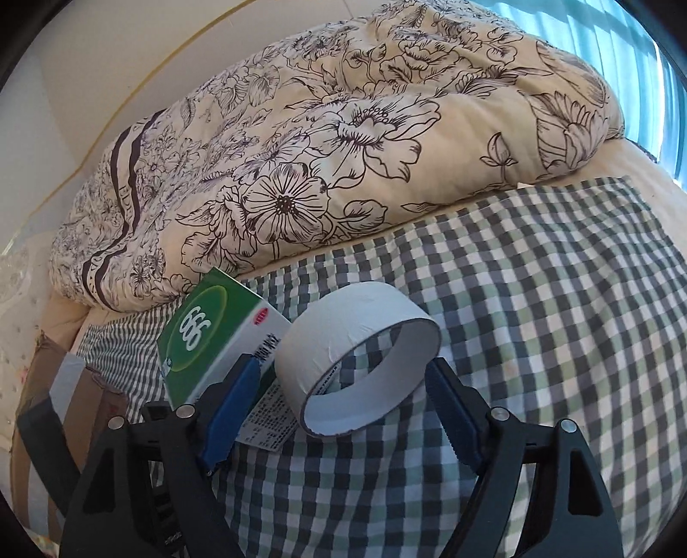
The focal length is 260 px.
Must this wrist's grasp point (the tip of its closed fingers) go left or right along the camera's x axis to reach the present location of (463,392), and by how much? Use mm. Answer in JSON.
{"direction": "right", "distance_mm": 41}

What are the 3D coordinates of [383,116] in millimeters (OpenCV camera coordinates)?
(37, -158, 205)

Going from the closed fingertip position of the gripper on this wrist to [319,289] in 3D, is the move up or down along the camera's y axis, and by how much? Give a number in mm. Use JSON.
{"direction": "up", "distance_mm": 35}

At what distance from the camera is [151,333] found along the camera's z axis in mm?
319

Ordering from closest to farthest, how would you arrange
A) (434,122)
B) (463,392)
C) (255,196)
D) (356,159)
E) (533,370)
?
(463,392)
(533,370)
(434,122)
(356,159)
(255,196)

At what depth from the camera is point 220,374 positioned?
10.7 cm

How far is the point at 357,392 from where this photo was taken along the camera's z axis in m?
0.154

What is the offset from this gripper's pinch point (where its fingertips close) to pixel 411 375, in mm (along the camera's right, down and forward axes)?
(38, 14, 15)

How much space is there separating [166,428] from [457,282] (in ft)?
0.565

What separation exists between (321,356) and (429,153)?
0.177m

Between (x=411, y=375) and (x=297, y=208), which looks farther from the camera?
(x=297, y=208)

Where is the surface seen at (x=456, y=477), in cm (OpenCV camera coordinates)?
(5.7, 9.5, 9.9)

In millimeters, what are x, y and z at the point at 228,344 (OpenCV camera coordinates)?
(-51, 25, 109)

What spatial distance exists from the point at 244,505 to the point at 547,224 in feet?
0.967

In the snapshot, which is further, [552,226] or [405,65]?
[405,65]

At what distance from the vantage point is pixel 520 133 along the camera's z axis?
149 millimetres

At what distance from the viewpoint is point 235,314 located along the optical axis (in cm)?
12.0

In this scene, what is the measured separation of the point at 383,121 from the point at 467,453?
246 millimetres

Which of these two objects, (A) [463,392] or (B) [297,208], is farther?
(B) [297,208]

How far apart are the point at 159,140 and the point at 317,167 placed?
56.3 cm

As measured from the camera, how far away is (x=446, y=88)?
0.593 ft

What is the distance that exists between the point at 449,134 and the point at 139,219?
663mm

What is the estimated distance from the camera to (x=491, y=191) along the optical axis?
0.606 feet

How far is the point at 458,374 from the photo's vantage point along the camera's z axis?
0.443 feet

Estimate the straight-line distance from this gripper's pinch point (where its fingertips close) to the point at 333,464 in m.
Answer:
0.068

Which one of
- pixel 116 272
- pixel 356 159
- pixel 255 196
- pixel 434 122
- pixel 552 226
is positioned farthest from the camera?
pixel 116 272

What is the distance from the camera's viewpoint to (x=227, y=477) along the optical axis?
0.470 feet
